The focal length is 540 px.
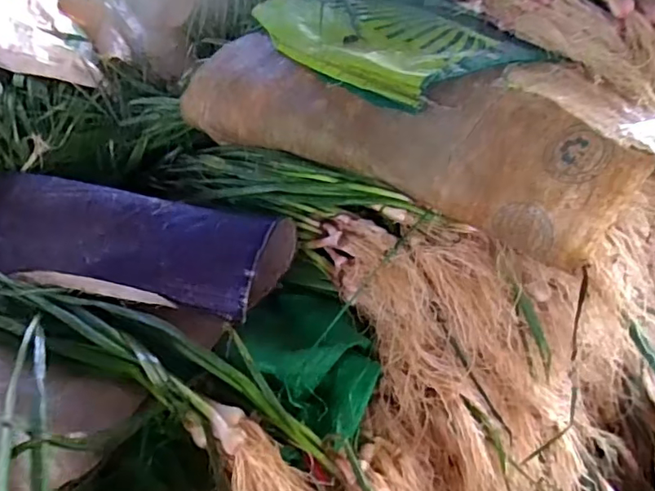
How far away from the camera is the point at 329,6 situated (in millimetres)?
666

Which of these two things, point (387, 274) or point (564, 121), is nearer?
point (564, 121)

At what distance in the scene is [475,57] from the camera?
504 millimetres

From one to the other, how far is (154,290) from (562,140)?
0.401 metres

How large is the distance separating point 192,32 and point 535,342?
2.830 feet

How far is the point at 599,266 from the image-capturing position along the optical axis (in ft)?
1.382

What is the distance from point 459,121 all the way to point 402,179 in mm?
73

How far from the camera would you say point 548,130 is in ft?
1.409

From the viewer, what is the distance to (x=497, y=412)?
1.659ft

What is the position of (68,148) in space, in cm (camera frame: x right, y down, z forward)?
(-40.6, -15.2, 86.7)

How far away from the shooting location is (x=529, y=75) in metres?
0.487

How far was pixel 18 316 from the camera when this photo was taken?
0.581 metres

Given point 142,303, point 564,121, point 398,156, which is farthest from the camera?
point 142,303

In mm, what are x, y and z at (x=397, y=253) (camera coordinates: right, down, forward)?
(69, 8, 521)

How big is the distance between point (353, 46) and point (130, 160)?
1.446ft

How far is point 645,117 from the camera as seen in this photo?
17.37 inches

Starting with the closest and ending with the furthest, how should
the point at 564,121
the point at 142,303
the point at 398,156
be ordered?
the point at 564,121
the point at 398,156
the point at 142,303

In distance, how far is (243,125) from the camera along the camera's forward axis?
0.658m

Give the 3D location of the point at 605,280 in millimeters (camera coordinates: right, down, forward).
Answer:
(224, 29, 419)

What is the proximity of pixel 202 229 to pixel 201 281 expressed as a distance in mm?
62

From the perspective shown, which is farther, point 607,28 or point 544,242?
point 607,28

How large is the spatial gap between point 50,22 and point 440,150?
930 millimetres
